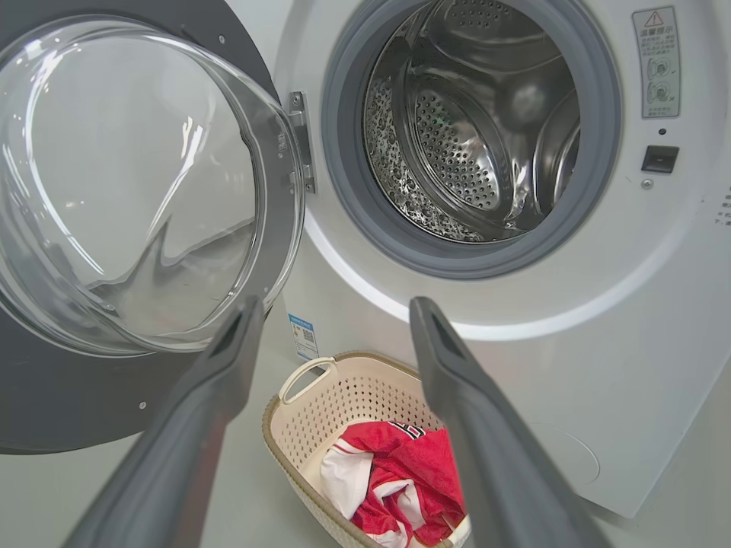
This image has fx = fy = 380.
Q: whether the basket seen at <307, 410> is farther from the viewer than point <620, 445>
Write 1 for yes and 0 for no.
A: 1
Q: How far into the scene is the blue sticker seen at <301, 334>, counting from the camera in mm? A rough figure will do.
A: 750 mm
Q: Based on this photo, what's the distance between the blue sticker seen at <301, 334> and the basket seen at <307, 410> in mm? A rough figure will do.
A: 191 mm
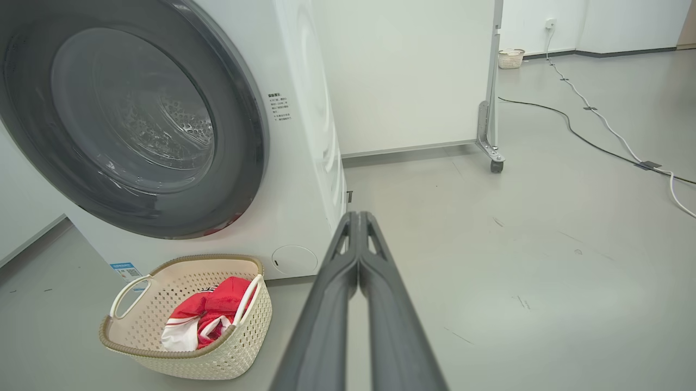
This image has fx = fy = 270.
Q: whether point <160, 358> is farther from the viewer than point <454, 223>
Write 1 for yes and 0 for no.
A: 0
Q: How far into the scene is point <403, 87>, counting from the camera in mm? A rough figure will do.
A: 1003 mm
Q: Based on this photo, what's the distance between point <378, 162> and point <536, 109> in mm? A rough figure will do.
A: 1050 mm
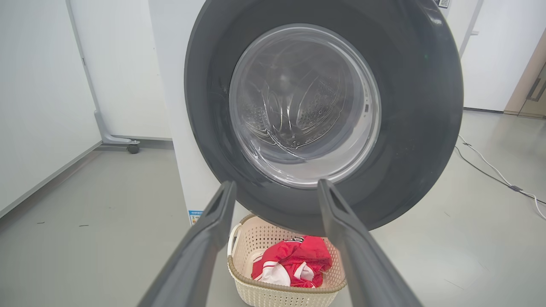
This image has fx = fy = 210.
Q: whether point <450, 146> is farther from the viewer than point <290, 239>
Write 1 for yes and 0 for no.
A: 0
Q: How far into the scene is point <451, 47>, counting from the camera in mm? A rough figure will do.
A: 230 mm
Q: Based on this photo, what's the distance between point <437, 69> and point <455, 107> in mm? A rough figure will do.
A: 52 mm
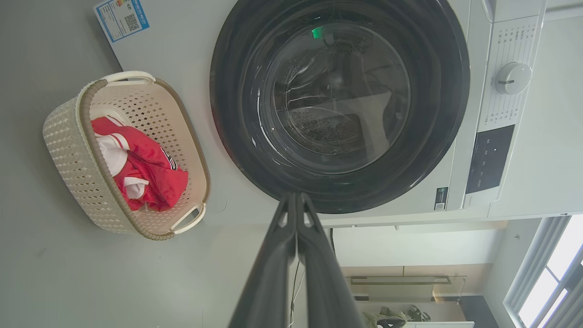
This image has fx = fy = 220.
Q: whether point <396, 33> is farther from the viewer than point <95, 227>
Write 1 for yes and 0 for no.
A: 0
Q: How far into the scene is point <345, 203>, counting from the camera in mm? A rough figure will do.
A: 495 mm
Q: Based on this photo, what's the distance between point <95, 227> and point <298, 20> in mm? A rough figure will do.
A: 561 mm
